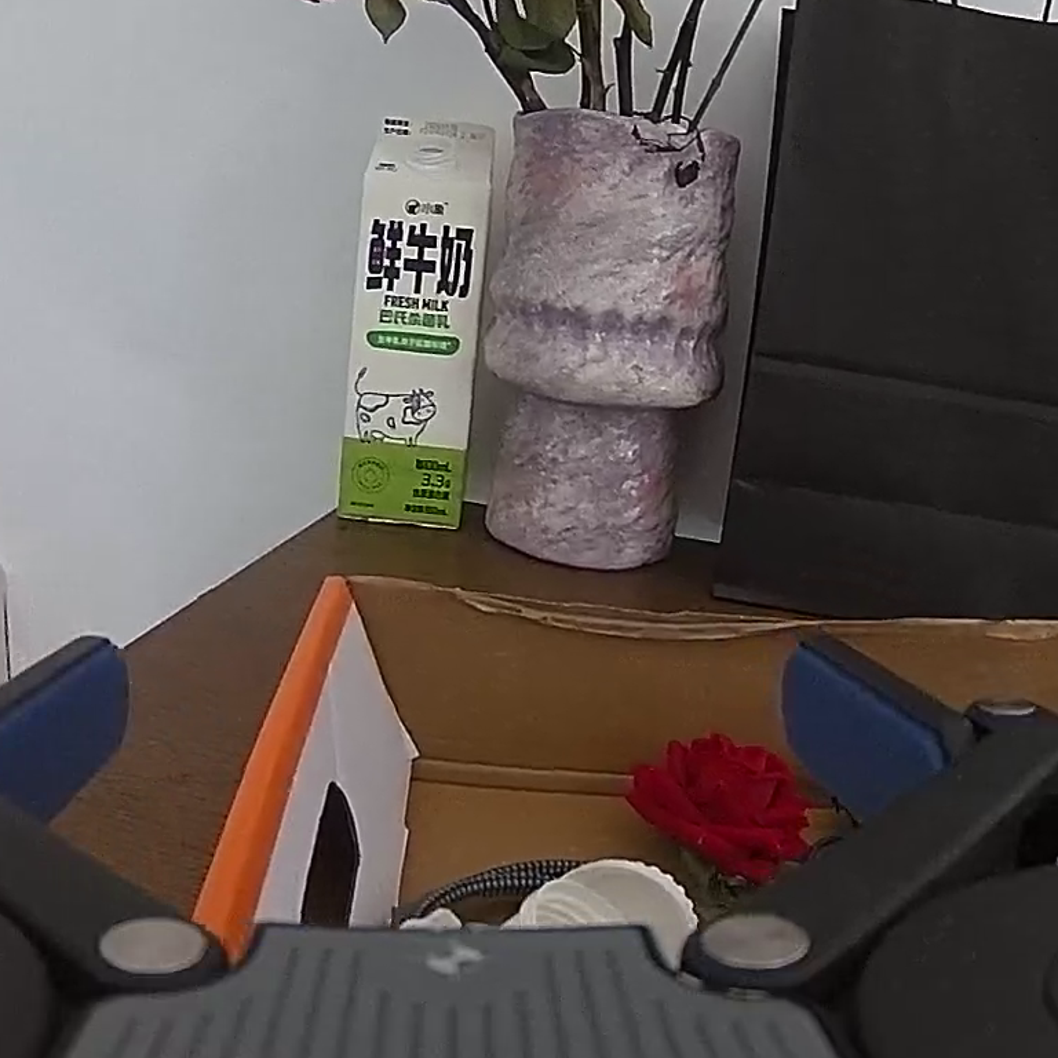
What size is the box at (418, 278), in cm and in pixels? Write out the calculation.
Actual size: about 23.1 cm
Endpoints: (397, 522), (433, 121)
Size in the image = sqrt((433 - 397)^2 + (522 - 121)^2) = 403 px
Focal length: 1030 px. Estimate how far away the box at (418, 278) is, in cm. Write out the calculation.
Depth = focal length * actual size / size in the image = 1030 * 23.1 / 403 = 59.0 cm
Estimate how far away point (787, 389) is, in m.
0.505
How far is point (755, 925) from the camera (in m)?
0.061
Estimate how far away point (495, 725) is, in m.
0.323
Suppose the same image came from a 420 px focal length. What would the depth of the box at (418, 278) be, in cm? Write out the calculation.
Depth = focal length * actual size / size in the image = 420 * 23.1 / 403 = 24.1 cm
